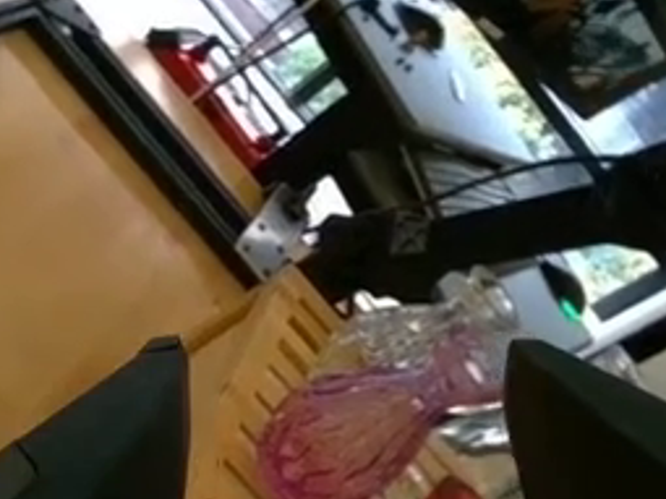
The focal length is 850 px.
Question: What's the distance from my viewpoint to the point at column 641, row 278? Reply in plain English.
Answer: From the viewpoint of this photo, the point at column 641, row 278 is 126.1 in away.

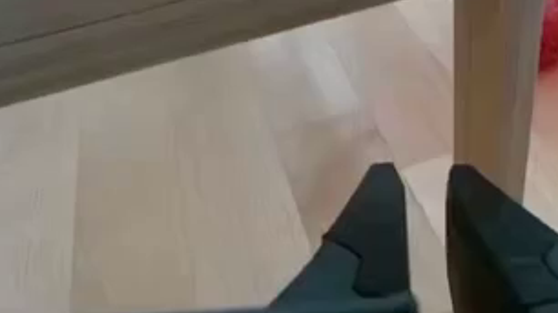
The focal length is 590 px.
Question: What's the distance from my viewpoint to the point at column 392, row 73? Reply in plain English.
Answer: From the viewpoint of this photo, the point at column 392, row 73 is 12.1 in away.

